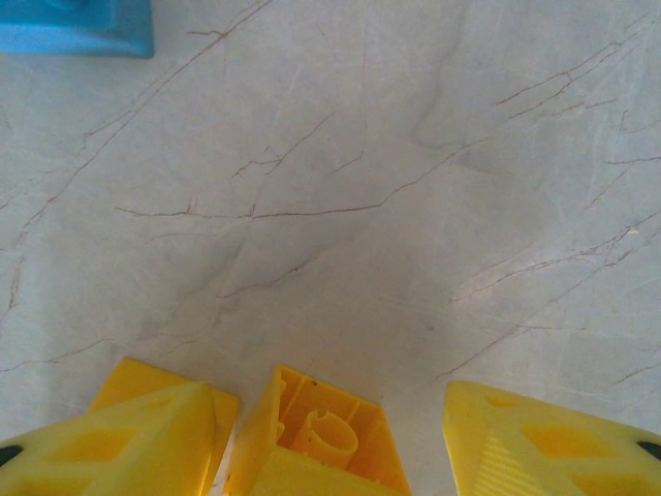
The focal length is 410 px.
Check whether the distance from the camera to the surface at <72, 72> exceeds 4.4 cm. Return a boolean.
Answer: True
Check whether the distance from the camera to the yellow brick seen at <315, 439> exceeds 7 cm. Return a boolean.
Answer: True
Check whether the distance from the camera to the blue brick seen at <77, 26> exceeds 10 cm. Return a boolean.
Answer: False
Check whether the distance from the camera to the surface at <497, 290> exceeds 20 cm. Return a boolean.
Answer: False
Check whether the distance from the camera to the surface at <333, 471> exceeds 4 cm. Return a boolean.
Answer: True
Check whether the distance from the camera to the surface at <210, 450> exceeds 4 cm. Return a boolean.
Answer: True
